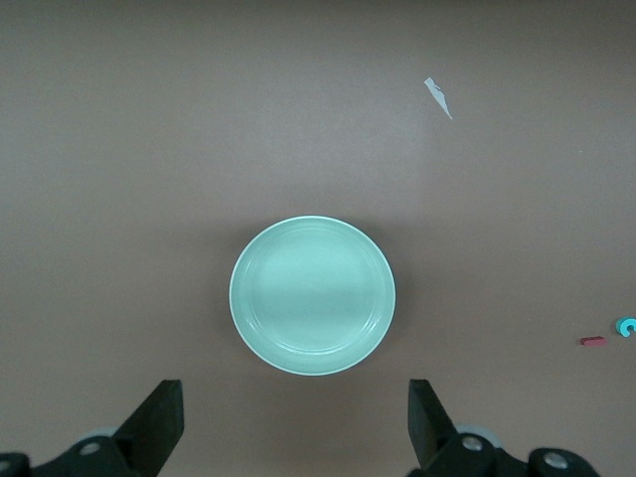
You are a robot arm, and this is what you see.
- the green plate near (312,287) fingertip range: 31.5 cm
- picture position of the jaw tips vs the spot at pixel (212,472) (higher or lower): higher
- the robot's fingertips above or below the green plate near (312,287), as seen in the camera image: below
